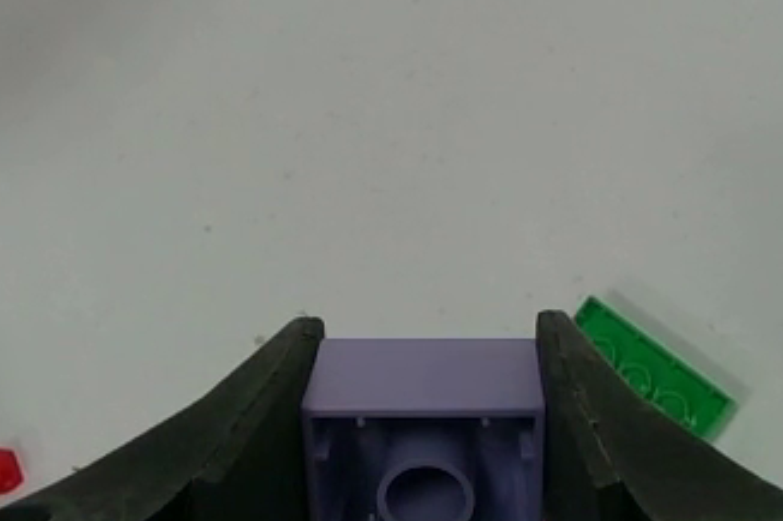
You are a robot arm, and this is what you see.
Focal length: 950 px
> choose one, left or right: which side of the purple brick at <421, 428> is the green lego at <640, 361> on in the picture?
A: right
B: left
A
> Which way, closer to the camera or farther from it, must the green lego at <640, 361> be carried to arrive at the purple brick at <421, 428>?
A: farther
B: closer
B
